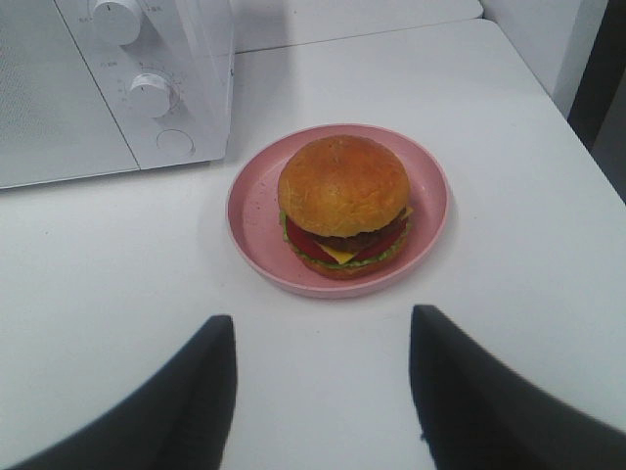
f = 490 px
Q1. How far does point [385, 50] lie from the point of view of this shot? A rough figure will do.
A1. approximately 65 centimetres

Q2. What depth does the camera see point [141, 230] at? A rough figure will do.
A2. approximately 48 centimetres

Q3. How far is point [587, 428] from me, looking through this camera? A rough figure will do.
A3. approximately 7 centimetres

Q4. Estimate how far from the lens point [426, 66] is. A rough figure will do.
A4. approximately 62 centimetres

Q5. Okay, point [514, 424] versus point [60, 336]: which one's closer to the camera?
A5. point [514, 424]

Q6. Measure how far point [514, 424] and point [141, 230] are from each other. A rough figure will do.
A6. approximately 46 centimetres

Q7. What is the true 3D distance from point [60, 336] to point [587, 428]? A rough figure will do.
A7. approximately 43 centimetres

